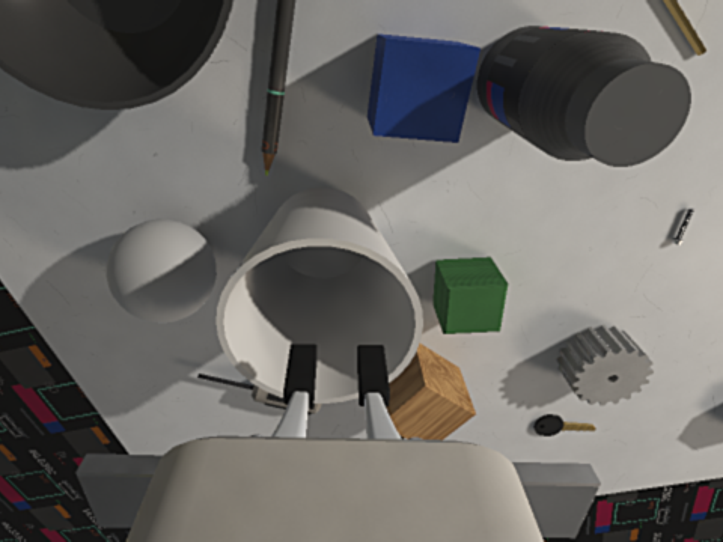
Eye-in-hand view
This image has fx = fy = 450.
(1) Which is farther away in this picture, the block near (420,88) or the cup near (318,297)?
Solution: The cup.
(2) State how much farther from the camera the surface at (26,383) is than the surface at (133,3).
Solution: 106.6 centimeters.
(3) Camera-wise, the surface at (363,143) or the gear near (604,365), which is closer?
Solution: The surface at (363,143).
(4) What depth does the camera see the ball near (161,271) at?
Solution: 20.2 centimeters.
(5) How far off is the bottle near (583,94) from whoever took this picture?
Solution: 14.2 centimeters.
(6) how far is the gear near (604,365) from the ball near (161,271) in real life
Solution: 26.1 centimeters.
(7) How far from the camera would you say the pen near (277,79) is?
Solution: 20.2 centimeters.
